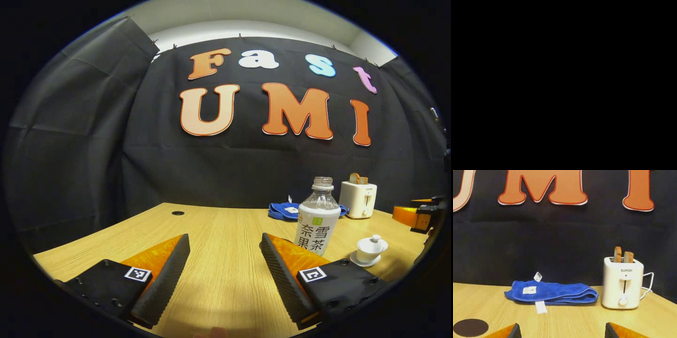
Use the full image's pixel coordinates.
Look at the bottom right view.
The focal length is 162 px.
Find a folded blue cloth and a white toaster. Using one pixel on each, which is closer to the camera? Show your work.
Folded blue cloth: pixel (551, 292), depth ≈ 58.5 cm
White toaster: pixel (624, 281), depth ≈ 48.1 cm
Compare the depths: 48.1 < 58.5
Closer to the camera: white toaster
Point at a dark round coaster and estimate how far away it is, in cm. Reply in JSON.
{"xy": [471, 327], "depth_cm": 32.6}
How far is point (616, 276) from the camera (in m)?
0.492
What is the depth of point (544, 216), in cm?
69.4
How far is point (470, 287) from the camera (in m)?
0.674
